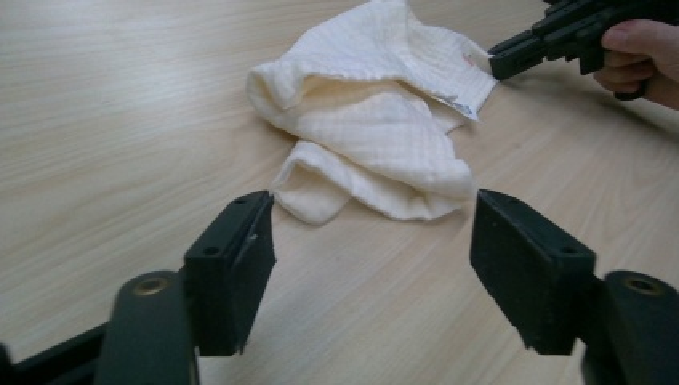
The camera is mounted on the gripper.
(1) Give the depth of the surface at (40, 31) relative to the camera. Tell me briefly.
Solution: The distance from the camera to the surface at (40, 31) is 20.7 cm.
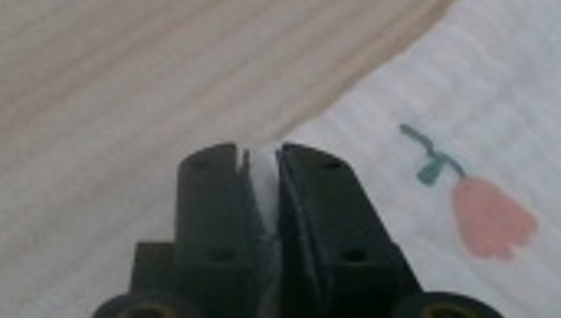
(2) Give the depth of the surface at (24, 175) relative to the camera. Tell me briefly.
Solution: The distance from the camera to the surface at (24, 175) is 11.2 cm.
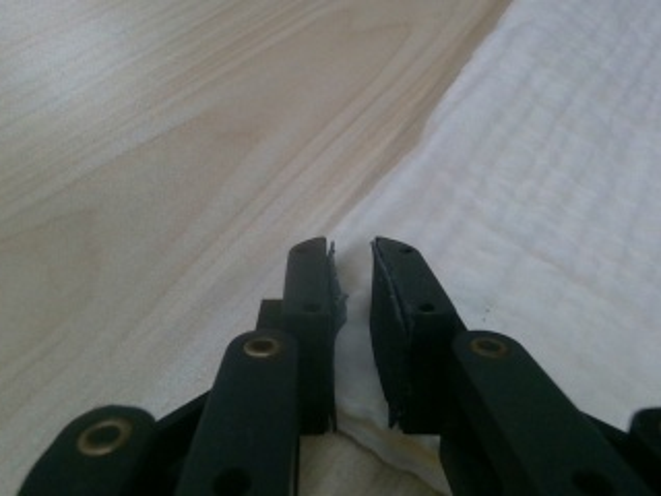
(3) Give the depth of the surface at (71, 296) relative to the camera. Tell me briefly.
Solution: The distance from the camera to the surface at (71, 296) is 11.1 cm.
